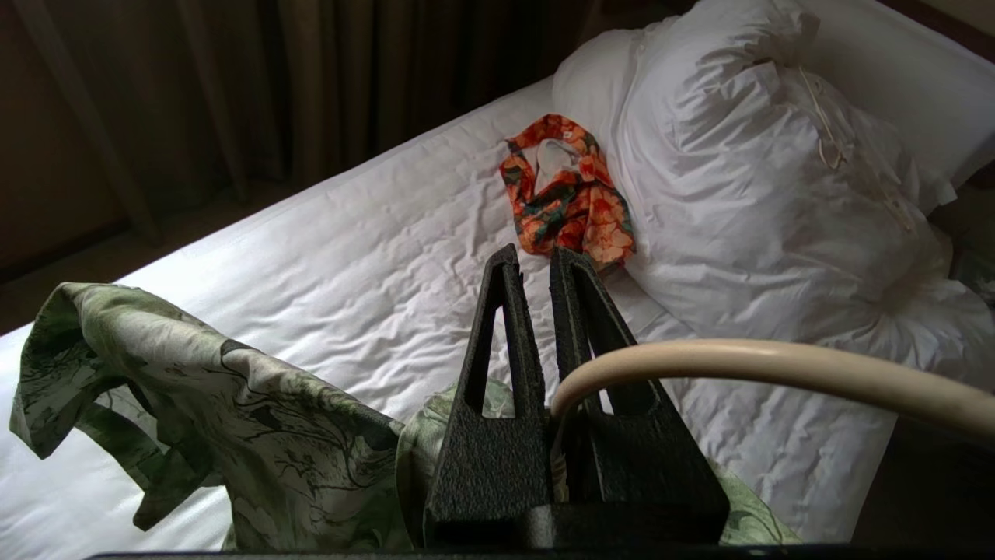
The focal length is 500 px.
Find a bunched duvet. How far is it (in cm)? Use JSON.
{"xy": [761, 187], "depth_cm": 90.9}
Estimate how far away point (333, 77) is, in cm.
166.0
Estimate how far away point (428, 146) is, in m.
1.201
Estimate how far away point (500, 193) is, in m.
1.155
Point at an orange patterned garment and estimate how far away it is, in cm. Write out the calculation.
Location: (567, 191)
Opposite edges: (512, 208), (612, 181)
Size in pixels = √((612 - 512)² + (208 - 181)²) = 104 px
Real size ≈ 22.5 cm
Distance = focal length · real size / size in pixels = 500 · 22.5 / 104 = 108.2 cm
